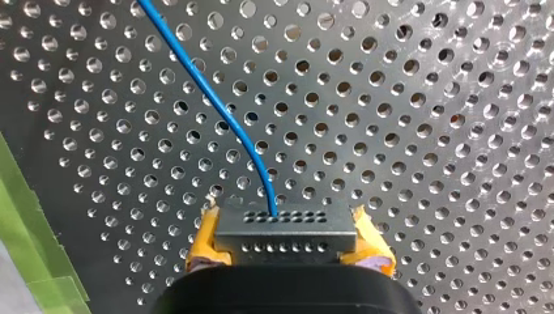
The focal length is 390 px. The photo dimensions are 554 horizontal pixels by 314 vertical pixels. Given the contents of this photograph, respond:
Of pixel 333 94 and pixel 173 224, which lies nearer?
pixel 333 94

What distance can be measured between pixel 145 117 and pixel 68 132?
5.3 cm

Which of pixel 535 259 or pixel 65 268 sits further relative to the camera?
pixel 65 268

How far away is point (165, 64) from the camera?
0.780ft

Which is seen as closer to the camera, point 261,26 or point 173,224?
point 261,26

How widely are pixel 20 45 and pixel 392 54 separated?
0.223m

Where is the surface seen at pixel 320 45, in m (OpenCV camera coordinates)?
(0.025, -0.072, 0.230)

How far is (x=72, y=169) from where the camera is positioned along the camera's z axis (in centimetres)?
26.7

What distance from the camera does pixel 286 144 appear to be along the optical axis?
0.829 ft

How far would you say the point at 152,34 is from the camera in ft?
0.761

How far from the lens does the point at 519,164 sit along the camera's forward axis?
25.1cm

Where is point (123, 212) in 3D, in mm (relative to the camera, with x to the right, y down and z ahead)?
(-109, 31, 277)

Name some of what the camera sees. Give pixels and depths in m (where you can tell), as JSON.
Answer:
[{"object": "black connector", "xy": [285, 226]}, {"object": "perforated table", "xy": [423, 131], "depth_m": 0.250}, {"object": "cable", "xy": [222, 111]}]

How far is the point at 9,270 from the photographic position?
0.302 m

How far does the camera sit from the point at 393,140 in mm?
253

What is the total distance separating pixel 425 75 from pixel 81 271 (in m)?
0.277

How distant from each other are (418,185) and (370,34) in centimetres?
10.2

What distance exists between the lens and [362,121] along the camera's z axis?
0.245 meters
